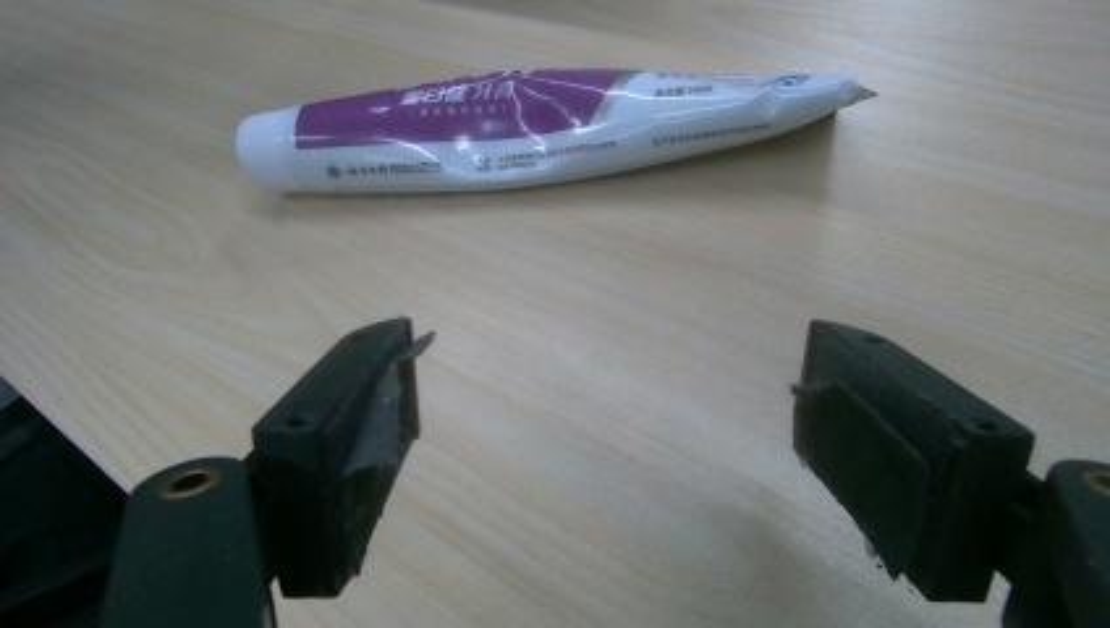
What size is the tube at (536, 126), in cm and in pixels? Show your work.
Actual size ~ 20.1 cm
Endpoints: (236, 154), (875, 96)
Apparent size = sqrt((875 - 236)**2 + (154 - 96)**2) = 642 px
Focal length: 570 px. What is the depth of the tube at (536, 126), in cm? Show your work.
Depth = focal length * actual size / apparent size = 570 * 20.1 / 642 = 17.8 cm
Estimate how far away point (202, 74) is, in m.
0.274
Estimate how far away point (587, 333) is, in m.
0.162
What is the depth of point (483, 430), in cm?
15.1
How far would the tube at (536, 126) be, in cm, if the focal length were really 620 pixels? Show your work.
Depth = focal length * actual size / apparent size = 620 * 20.1 / 642 = 19.4 cm
